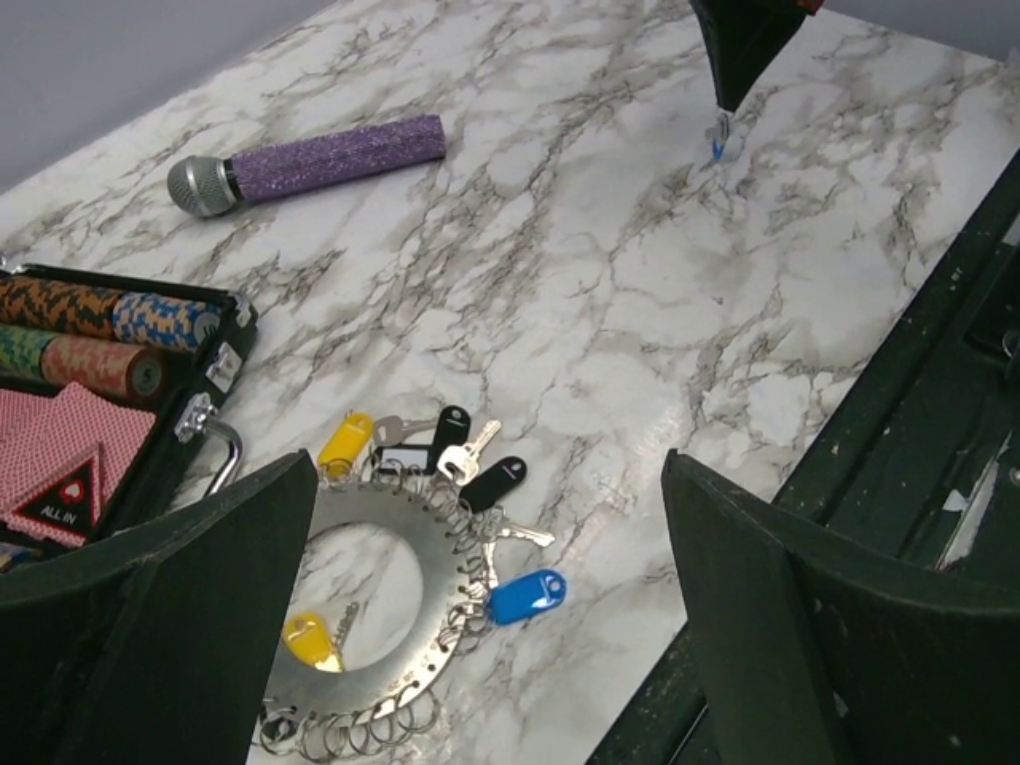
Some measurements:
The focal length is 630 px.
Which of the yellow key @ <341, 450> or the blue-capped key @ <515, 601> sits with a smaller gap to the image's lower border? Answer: The blue-capped key
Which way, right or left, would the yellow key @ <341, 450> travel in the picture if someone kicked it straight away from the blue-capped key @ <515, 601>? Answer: Left
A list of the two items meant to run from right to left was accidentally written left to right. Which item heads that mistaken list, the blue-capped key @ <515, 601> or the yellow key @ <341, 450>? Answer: The yellow key
